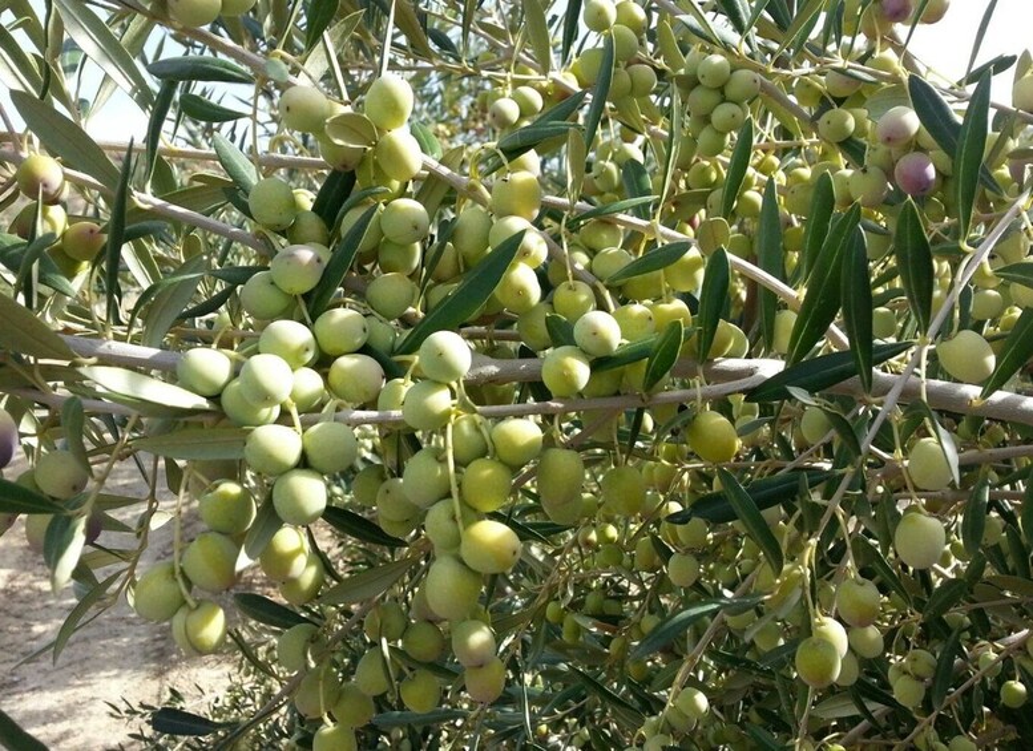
What's the distance to the dark green leaf at [117, 239] from the camera position? 0.546 metres
does the unripe olive at [212, 561] sit closer to the lens than the spot at pixel [878, 11] does
Reply YES or NO. YES
Compute the depth of the spot at pixel [887, 80] in camera coordinates. 0.661 metres
How far is the spot at pixel [451, 408] from me, looking through this camera? 0.501 metres
how far away is the dark green leaf at [117, 239] from the unripe olive at [212, 561] 0.119 metres
please estimate depth for the spot at pixel [465, 528] 0.500 metres
how far apart the spot at pixel [451, 408] and the spot at pixel [465, 528] 0.037 metres
